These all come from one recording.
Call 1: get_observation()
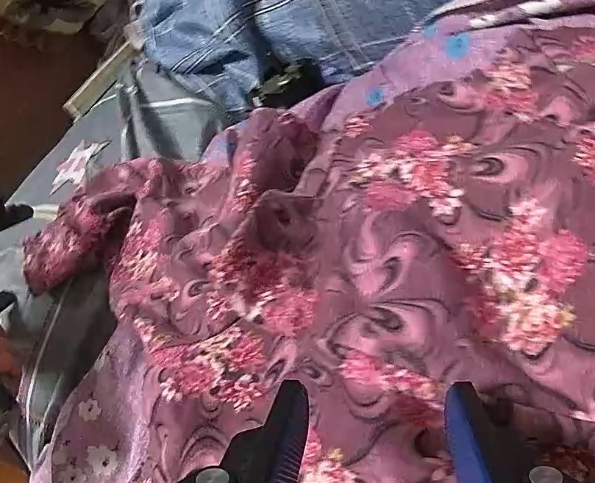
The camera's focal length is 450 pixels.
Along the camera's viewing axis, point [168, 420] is 8.0 in out.
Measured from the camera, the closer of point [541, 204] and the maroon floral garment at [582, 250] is the maroon floral garment at [582, 250].
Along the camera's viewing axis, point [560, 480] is 2.5 in out.
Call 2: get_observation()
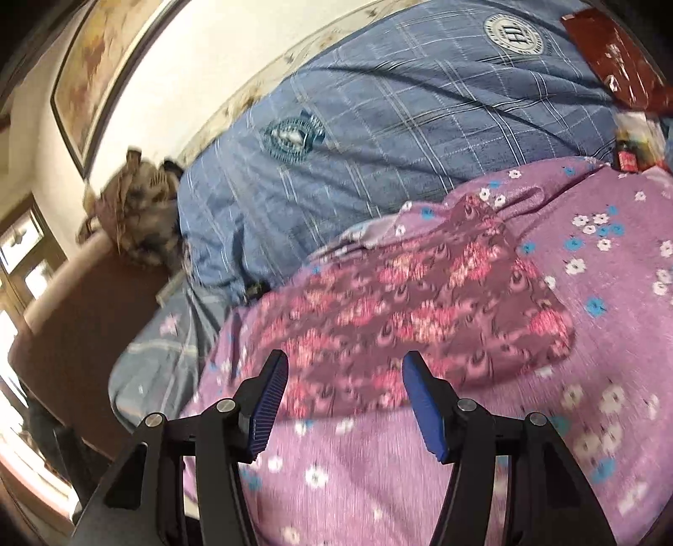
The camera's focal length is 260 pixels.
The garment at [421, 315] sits 10.8 in from the camera.
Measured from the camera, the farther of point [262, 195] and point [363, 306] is point [262, 195].
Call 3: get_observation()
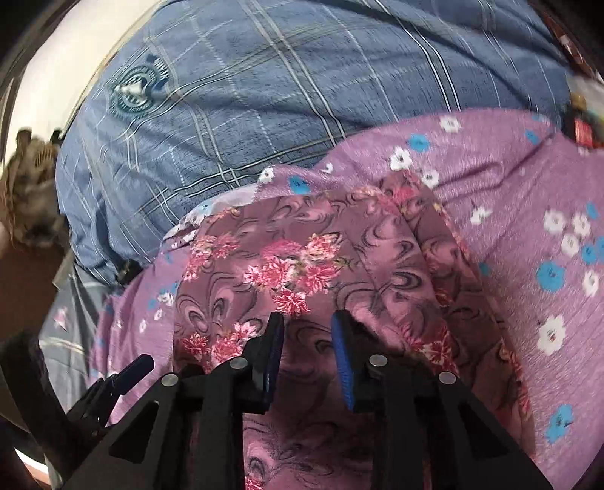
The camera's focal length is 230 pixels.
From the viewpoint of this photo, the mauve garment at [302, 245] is 5.6 in away.
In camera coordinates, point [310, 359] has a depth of 4.1 in.
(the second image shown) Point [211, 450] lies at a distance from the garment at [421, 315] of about 9.9 in.
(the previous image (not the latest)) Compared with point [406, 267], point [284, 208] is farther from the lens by 7.7 in.
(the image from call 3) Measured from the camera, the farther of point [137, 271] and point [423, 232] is point [137, 271].
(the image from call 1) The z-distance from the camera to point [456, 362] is 5.2 in.
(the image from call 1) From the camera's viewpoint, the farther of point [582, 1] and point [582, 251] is point [582, 1].
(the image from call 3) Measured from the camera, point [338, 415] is 3.4 in away.
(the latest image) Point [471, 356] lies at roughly 3.2 in from the camera.
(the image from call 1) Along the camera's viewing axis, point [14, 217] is 13.7 in out.
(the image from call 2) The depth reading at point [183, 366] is 19.1 in.
